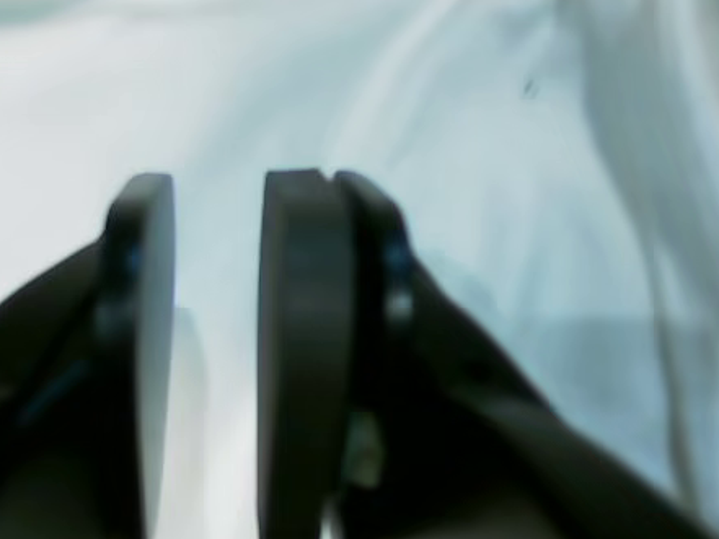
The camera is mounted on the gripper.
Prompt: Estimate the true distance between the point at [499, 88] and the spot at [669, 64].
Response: 0.041 meters

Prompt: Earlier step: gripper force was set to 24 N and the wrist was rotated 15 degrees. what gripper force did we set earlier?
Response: 24 N

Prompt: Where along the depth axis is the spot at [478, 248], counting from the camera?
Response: 0.225 meters

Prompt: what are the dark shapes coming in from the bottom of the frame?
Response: They're the black fingers of the gripper, out of focus.

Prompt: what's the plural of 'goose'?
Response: Geese

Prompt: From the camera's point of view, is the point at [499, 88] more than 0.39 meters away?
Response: no

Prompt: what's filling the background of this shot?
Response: A pale, whitish-blue surface with soft folds

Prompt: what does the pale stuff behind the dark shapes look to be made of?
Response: Fabric, by the look of it

